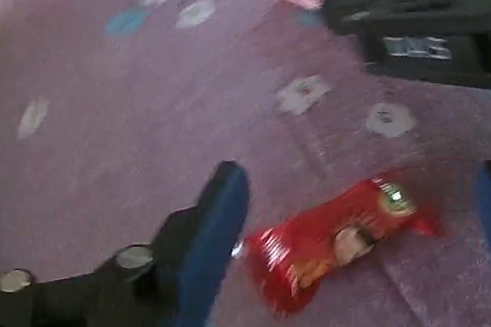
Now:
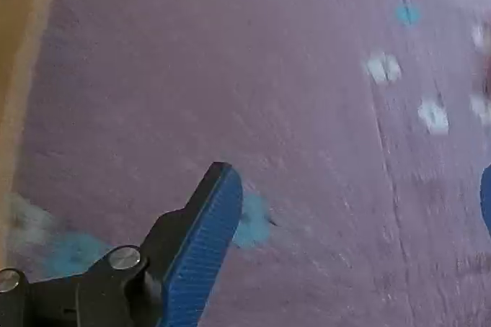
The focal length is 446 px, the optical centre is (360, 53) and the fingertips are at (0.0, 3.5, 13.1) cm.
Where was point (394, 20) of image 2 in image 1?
[296, 27]
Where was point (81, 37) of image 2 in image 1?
out of view
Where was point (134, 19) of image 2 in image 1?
[35, 186]
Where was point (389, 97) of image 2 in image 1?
[318, 123]
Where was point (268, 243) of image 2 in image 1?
out of view
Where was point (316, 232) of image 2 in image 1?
out of view
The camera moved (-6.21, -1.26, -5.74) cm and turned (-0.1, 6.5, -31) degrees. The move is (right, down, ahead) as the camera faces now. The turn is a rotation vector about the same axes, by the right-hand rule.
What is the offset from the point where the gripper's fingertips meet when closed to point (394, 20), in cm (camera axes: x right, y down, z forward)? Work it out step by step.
Match in image 1: (296, 27)
Lens distortion: small
Corrected for the turn = (296, 27) rotated by (0.1, -6.5, 31) degrees = (269, -18)
Parallax in x = 269 - 394 = -125 px
Pixels from centre = 269 - 360 = -91 px
Depth = (focal length * move right - pixels from centre * move ahead) / parallax = (446 * (-6.21) - (-91) * (-5.74)) / (-125) = (-2769.66 - 522.34) / (-125) = -3292 / (-125) = 26.3 cm
Right of the camera = (x - centre x) * depth / focal length = (394 - 360) * 26.3 / 446 = 2.0 cm
Down from the camera = (y - centre y) * depth / focal length = (20 - 53) * 26.3 / 446 = -1.9 cm
From the fingertips = (right, down, depth) - fingertips = (2.0, -1.9, 26.3) - (0.0, 3.5, 13.1) = (2.0, -5.4, 13.2) cm
If I closed now, would that point be between the fingertips? no
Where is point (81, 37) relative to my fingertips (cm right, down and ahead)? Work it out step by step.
Match in image 1: out of view, so can't triangulate
Depth ~ 17.6 cm
Right of the camera ~ -12.9 cm
Down from the camera ~ -0.7 cm
From the fingertips = (right, down, depth) - fingertips = (-12.9, -0.7, 17.6) - (0.0, 3.5, 13.1) = (-12.9, -4.2, 4.5) cm
If I closed now, would that point be between the fingertips? no
